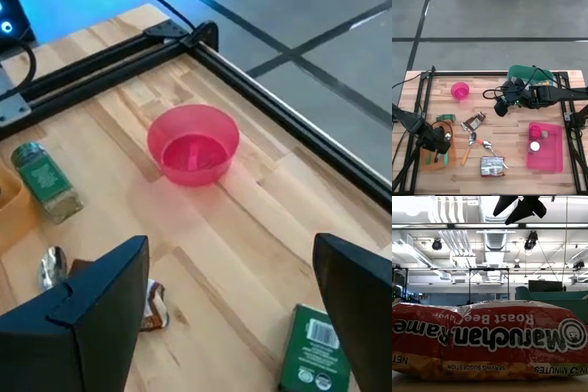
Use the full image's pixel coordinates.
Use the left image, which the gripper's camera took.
To line the hand up with the green packet near (311, 349), how far left or right, and how far up or down?
a: 3.4 inches right and 7.5 inches down
b: 3.4 inches right and 7.5 inches up
c: 3.4 inches left and 7.5 inches down
d: 3.4 inches left and 7.5 inches up
a
Would a move to the left bring the gripper in line with the pink bowl near (193, 144)?
a: No
b: Yes
b
how far from the green spice jar near (46, 182) are the gripper tips right now
a: 31.2 inches
b: 14.5 inches
c: 6.8 inches
b
